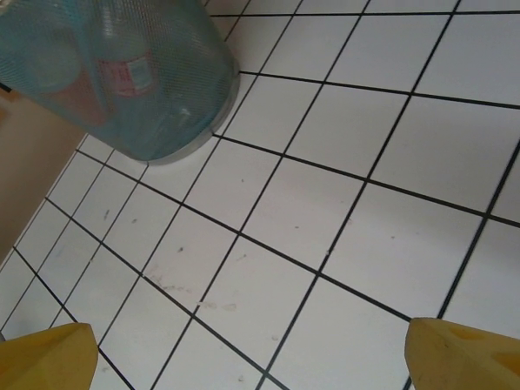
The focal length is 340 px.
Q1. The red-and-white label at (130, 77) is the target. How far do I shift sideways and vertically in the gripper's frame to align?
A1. left 11.4cm and up 4.0cm

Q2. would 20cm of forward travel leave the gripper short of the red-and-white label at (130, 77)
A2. yep

